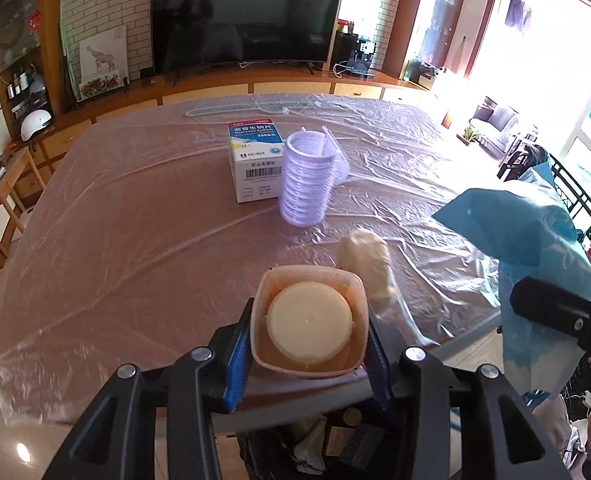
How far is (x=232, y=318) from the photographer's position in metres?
0.160

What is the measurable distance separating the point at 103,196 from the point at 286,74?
1661 mm

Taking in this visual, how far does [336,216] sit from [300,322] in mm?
148

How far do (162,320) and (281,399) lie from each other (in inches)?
3.61

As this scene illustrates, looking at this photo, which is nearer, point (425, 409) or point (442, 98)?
point (425, 409)

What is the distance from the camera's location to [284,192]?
0.666ft

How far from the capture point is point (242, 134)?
0.223m

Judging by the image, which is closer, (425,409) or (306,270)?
(425,409)

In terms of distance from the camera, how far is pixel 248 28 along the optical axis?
1257 millimetres

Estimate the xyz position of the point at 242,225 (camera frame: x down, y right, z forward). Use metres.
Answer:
(-0.012, -0.044, 0.211)

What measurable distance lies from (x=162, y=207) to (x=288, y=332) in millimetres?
183

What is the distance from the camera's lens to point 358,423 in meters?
0.340

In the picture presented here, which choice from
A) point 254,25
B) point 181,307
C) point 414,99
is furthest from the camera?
point 414,99

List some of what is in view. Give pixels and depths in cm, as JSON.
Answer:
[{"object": "black trash bin", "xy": [330, 445], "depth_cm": 32.5}, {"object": "table", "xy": [120, 243], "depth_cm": 18.5}, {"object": "TV cabinet", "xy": [246, 83], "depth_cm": 138.2}, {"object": "greasy square plastic food container", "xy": [309, 319], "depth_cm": 9.7}, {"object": "crumpled beige wrapper", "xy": [366, 260], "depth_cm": 14.3}]

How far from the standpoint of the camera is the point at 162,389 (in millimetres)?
64

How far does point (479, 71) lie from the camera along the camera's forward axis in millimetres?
1660

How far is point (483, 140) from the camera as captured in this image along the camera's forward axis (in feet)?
7.220

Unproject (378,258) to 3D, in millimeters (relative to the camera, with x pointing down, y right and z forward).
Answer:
(11, 48, 143)
